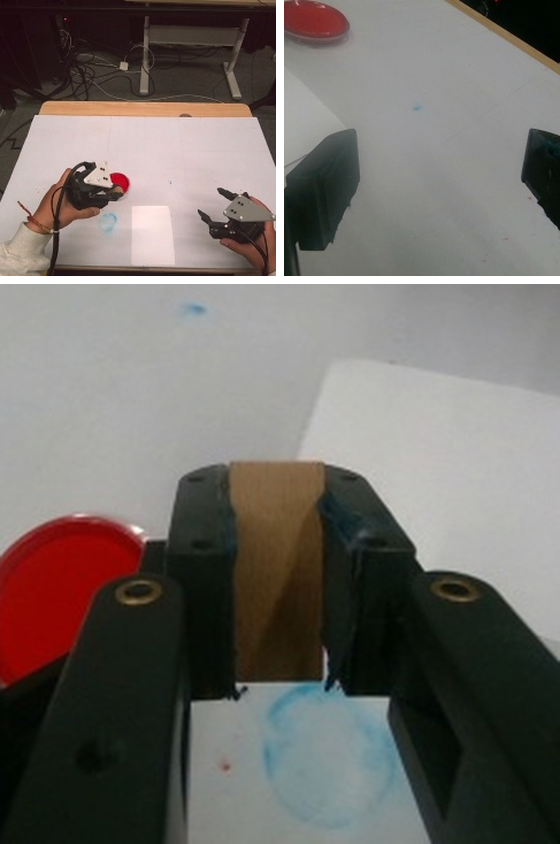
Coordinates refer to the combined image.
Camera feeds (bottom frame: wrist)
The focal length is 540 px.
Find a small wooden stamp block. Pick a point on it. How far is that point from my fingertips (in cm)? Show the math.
Where the fingertips would meet: at (264, 523), depth ≈ 10.8 cm
Small wooden stamp block: at (278, 562), depth ≈ 9.4 cm
Forward = object depth - fingertip depth = 9.4 - 10.8 = -1.4 cm
Right of the fingertips ≈ 0.2 cm
Down from the fingertips ≈ 0.7 cm
Distance = sqrt(forward^2 + right^2 + down^2) = sqrt((-1.4)^2 + 0.2^2 + 0.7^2) = 1.6 cm
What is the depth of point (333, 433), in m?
0.233
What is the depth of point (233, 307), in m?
0.262
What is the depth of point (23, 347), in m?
0.267
